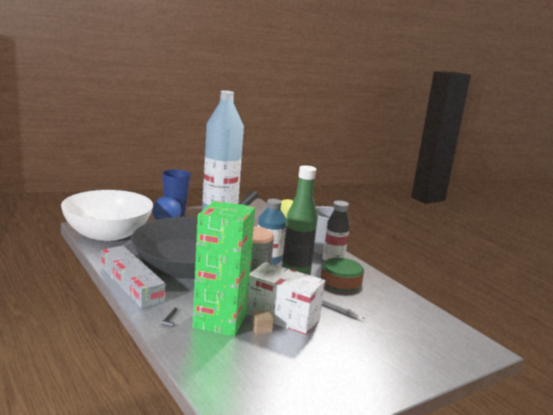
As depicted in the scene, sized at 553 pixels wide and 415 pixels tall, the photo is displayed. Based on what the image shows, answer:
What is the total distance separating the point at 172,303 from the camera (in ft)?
3.282

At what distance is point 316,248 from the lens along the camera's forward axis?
125.9cm

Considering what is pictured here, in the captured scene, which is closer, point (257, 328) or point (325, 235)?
point (257, 328)

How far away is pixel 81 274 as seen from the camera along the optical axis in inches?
104.30

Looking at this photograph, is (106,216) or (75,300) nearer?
(106,216)

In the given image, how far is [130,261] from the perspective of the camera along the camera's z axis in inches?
41.47

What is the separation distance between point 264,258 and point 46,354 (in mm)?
1379

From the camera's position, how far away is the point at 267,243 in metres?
1.028

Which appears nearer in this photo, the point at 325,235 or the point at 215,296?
the point at 215,296

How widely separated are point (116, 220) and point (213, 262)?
0.364 metres

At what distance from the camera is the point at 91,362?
203.3cm

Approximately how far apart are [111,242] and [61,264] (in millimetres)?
1672

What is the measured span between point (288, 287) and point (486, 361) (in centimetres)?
34.4

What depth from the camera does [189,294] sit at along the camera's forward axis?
1035 mm

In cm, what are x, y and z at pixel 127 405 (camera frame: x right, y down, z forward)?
(-48.6, 64.6, 183.8)

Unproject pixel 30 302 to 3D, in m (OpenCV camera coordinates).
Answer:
(-1.037, 0.399, 2.379)

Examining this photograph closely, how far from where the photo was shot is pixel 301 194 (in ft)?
3.474
